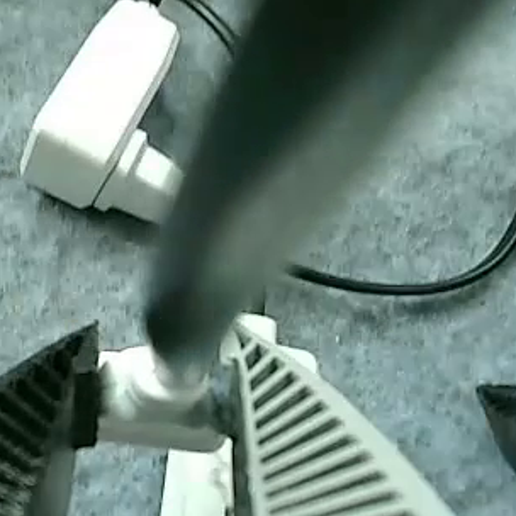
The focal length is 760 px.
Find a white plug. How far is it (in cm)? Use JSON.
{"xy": [89, 157], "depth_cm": 17.4}
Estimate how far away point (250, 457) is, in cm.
9.9
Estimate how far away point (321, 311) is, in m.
0.198
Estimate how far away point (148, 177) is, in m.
0.181
